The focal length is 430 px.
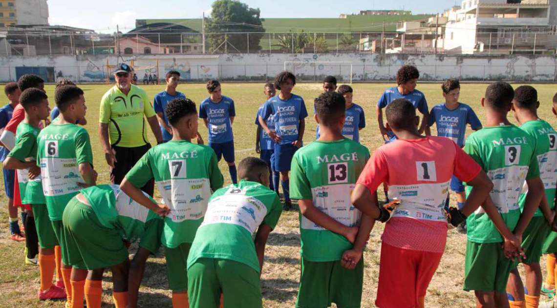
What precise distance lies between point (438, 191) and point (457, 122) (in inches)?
172

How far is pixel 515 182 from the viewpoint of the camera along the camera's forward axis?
3580mm

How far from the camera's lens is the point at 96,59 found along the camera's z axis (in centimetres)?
5872

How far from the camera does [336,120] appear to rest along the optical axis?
3355 mm

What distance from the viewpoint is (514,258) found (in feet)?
11.5

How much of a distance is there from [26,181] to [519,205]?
5436 millimetres

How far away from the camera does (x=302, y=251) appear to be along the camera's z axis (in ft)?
11.2

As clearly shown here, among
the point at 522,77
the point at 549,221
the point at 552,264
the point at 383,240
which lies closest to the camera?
the point at 383,240

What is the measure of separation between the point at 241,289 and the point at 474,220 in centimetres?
208

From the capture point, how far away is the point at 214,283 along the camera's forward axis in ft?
9.63

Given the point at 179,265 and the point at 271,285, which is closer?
the point at 179,265

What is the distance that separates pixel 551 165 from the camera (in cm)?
412

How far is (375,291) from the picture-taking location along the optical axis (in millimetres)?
4895

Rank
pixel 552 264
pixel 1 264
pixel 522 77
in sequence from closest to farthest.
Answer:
pixel 552 264 < pixel 1 264 < pixel 522 77

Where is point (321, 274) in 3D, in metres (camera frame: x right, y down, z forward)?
(0.33, 0.93, 3.33)

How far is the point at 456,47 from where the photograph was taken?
75.6 meters

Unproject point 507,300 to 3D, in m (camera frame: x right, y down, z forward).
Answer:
(1.89, 1.21, 3.56)

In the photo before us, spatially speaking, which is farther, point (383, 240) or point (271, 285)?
point (271, 285)

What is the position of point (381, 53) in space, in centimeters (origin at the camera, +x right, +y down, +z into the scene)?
(1452, -1421, 6112)

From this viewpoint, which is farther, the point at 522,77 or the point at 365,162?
the point at 522,77

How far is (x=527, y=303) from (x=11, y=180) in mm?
6665

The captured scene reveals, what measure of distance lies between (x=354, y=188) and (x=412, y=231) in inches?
20.3

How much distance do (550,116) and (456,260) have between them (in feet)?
53.0
